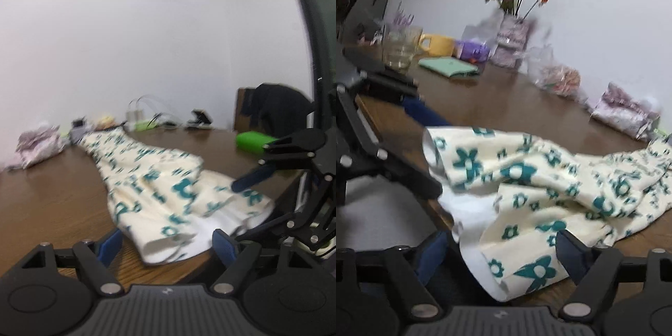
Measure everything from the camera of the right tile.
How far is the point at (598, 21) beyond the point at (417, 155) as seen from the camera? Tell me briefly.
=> 58.6 cm.
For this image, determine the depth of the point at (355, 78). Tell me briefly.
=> 18.0 cm from the camera.
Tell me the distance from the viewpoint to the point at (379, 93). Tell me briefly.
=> About 21.0 cm from the camera.
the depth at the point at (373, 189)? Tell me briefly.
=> 122.7 cm.
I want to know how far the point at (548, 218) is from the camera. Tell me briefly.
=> It's about 19.2 cm away.
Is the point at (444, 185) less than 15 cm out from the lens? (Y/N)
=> N.
